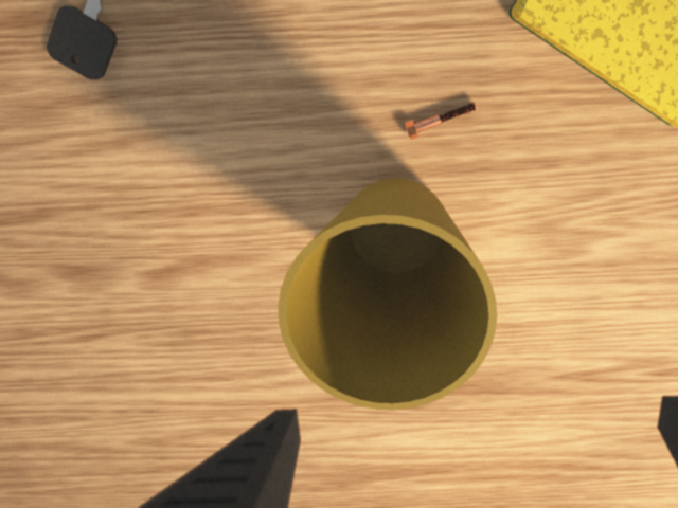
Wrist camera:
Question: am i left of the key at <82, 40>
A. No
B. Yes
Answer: A

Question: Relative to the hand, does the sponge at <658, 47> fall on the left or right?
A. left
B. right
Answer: B

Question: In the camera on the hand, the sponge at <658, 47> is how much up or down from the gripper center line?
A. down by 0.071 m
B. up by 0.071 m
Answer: B

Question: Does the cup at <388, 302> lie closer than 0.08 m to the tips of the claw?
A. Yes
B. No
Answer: B

